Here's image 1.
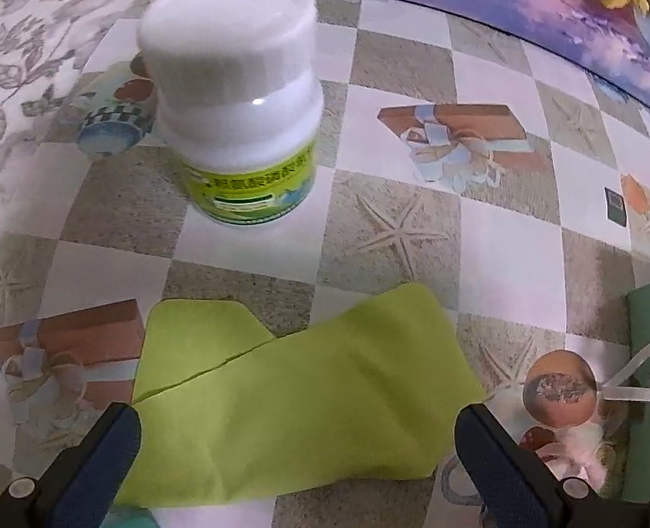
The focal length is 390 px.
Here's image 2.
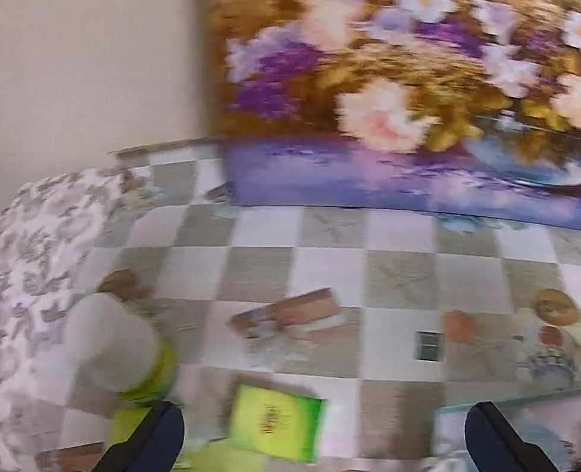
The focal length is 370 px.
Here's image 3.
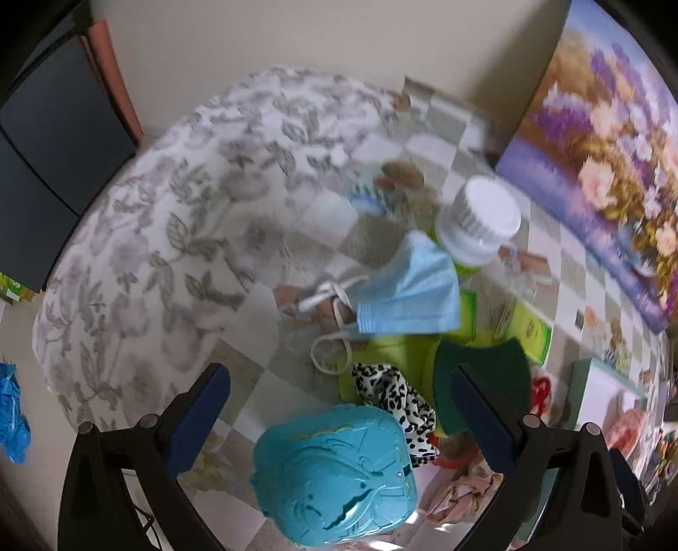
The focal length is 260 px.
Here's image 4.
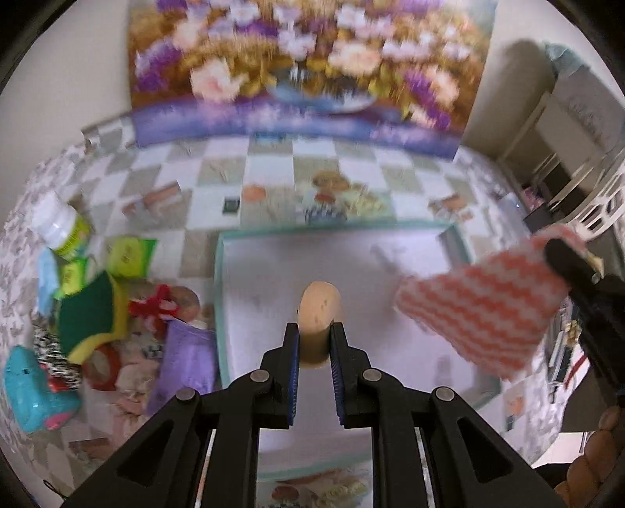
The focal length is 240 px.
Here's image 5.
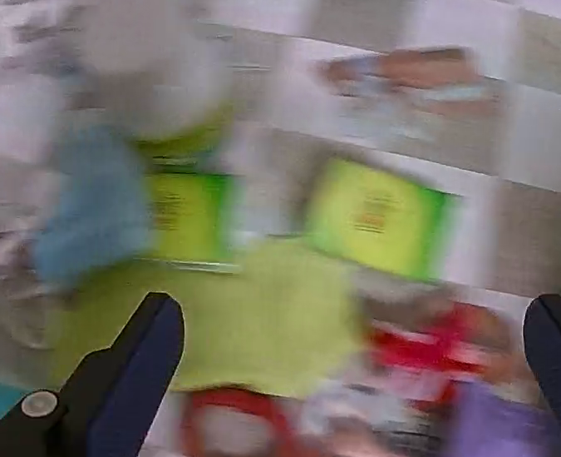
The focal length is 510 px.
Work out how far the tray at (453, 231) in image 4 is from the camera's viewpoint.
~281 millimeters.
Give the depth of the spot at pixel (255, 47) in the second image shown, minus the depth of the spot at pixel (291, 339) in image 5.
56 millimeters.
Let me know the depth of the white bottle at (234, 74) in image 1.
~86 millimeters.
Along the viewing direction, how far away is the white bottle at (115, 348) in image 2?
~202 millimeters.
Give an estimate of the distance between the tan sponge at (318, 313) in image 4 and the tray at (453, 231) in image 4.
~260 millimeters.
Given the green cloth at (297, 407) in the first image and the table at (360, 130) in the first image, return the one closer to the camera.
The green cloth.
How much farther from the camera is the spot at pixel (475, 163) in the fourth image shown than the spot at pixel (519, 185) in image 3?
125 millimeters.
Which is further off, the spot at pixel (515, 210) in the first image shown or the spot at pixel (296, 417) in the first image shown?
The spot at pixel (515, 210) in the first image shown.
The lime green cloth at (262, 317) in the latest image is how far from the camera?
~250 millimeters.
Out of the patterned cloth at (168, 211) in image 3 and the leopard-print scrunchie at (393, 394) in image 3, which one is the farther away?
The patterned cloth.
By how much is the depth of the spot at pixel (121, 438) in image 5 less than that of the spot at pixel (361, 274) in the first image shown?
89 millimeters.
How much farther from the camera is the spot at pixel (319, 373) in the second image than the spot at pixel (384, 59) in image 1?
46 millimeters.
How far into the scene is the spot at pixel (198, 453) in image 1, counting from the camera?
~138 millimeters.
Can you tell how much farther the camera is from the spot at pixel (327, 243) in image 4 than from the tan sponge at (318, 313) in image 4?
~152 millimeters.
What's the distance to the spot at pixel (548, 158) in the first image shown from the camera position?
~209 millimeters.
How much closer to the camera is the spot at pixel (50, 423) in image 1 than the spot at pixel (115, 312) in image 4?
33 millimeters.
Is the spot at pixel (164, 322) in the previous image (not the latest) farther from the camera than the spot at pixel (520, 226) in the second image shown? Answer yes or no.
No.
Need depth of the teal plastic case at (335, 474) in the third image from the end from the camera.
~106 millimeters.
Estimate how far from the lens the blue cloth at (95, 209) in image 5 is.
~226 millimeters.
